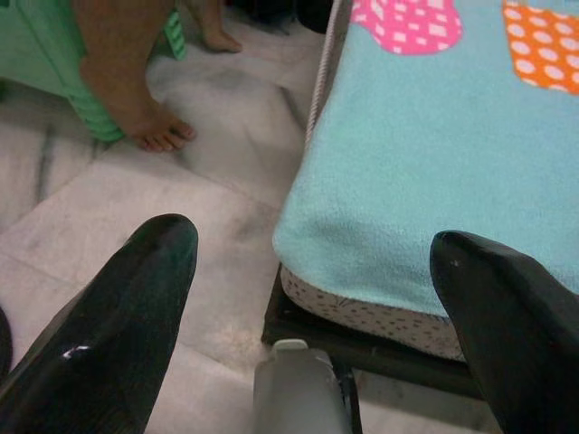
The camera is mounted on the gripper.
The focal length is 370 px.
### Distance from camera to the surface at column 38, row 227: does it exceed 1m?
no

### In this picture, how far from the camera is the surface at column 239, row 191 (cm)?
74cm

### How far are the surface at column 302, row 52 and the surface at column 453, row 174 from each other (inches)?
31in

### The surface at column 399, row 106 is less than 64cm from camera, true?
yes

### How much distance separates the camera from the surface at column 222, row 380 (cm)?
57cm

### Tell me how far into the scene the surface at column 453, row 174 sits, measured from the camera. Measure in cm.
27cm

